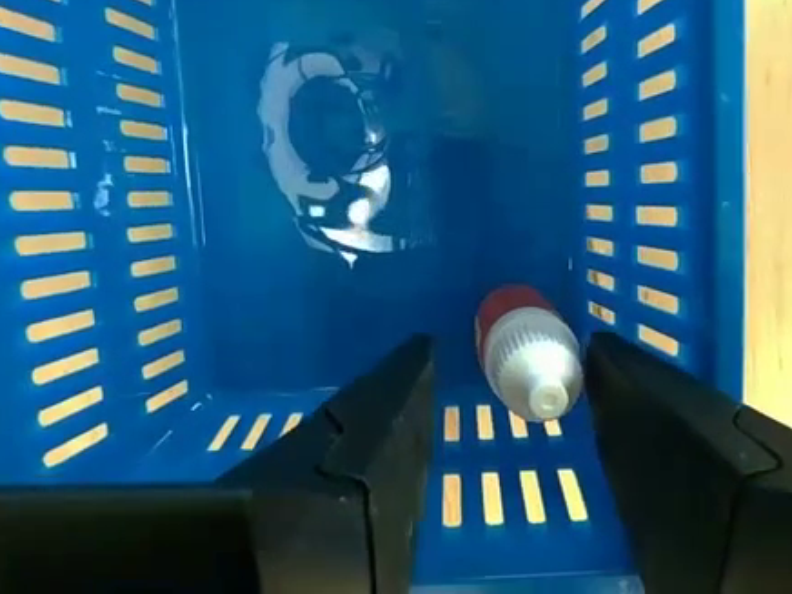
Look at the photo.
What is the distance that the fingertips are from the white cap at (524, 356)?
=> about 1.5 cm
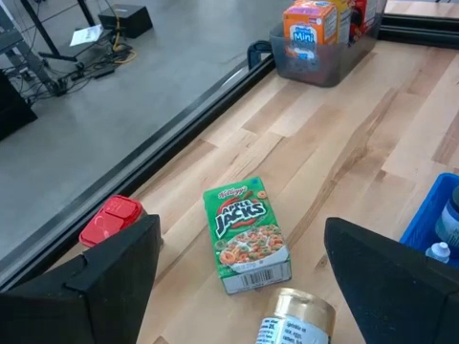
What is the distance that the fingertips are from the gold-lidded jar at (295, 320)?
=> about 18.5 cm
